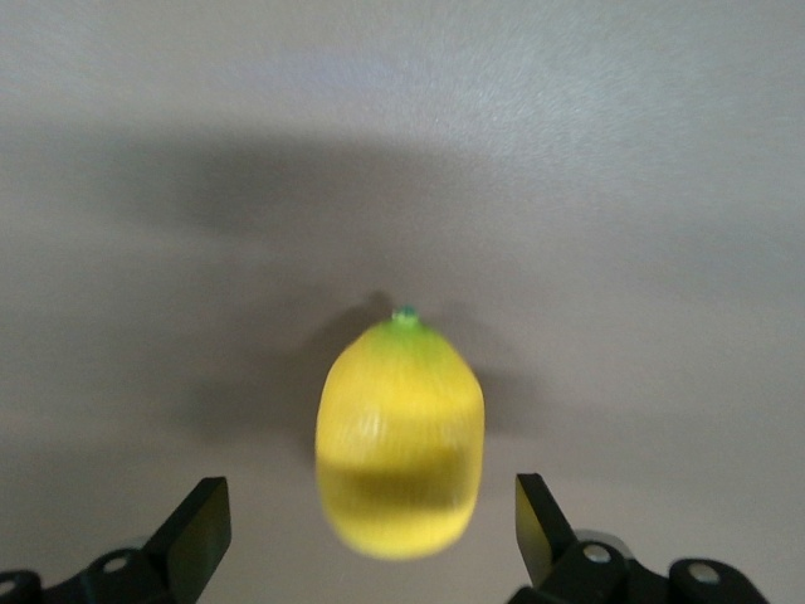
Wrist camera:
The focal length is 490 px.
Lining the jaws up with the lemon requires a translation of 9 mm to the right and 32 mm up.
